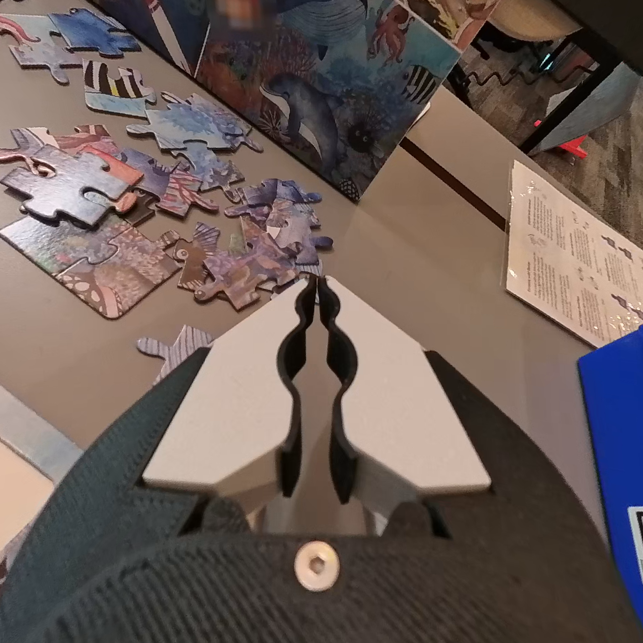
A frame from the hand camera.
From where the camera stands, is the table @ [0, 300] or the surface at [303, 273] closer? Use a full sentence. Comparing the table @ [0, 300] and the surface at [303, 273], the smaller distance from the camera belongs to the table @ [0, 300].
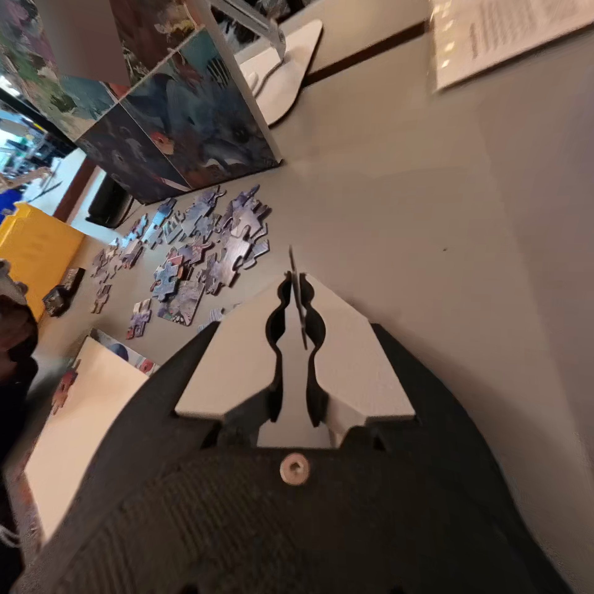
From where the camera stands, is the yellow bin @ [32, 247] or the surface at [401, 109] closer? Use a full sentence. Comparing the yellow bin @ [32, 247] and the surface at [401, 109], the smaller distance from the camera belongs to the surface at [401, 109].
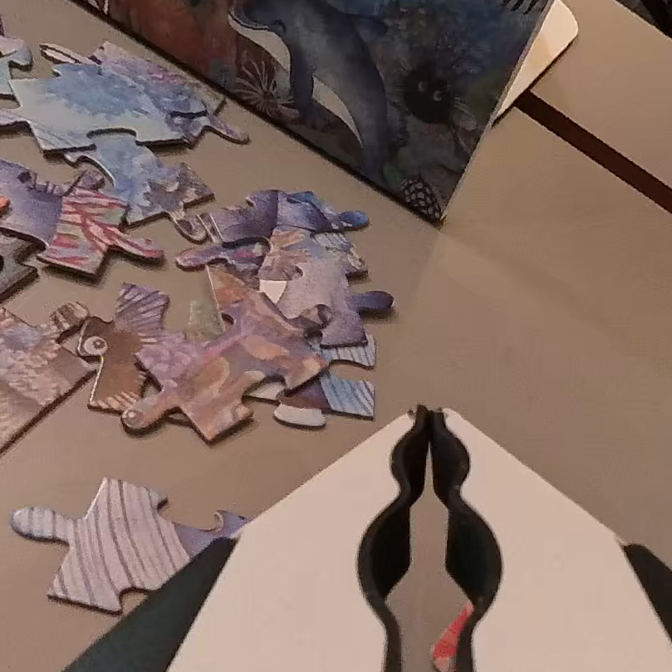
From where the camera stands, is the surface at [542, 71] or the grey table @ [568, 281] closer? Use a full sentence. Comparing the surface at [542, 71] and the grey table @ [568, 281], the smaller distance from the camera belongs to the grey table @ [568, 281].
